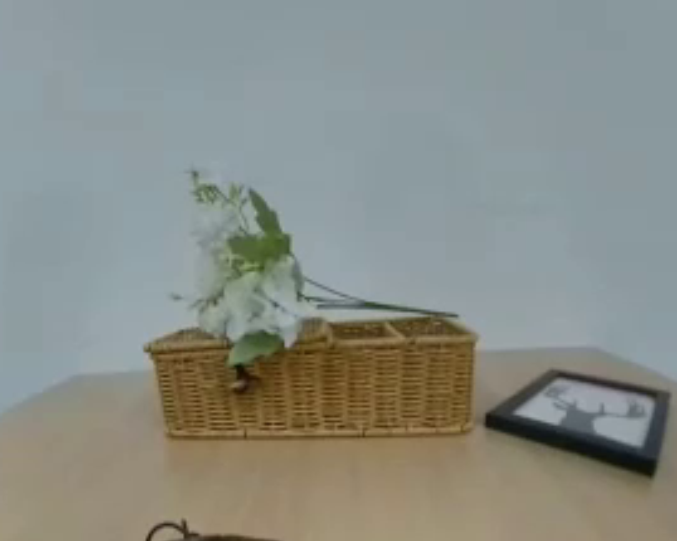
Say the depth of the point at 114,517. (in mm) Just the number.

188

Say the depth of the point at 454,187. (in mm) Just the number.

656

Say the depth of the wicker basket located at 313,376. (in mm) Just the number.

324

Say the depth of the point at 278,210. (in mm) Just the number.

642

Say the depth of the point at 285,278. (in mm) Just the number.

306

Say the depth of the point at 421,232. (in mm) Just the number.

653

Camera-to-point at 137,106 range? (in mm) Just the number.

630

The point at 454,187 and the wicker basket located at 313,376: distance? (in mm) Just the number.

450

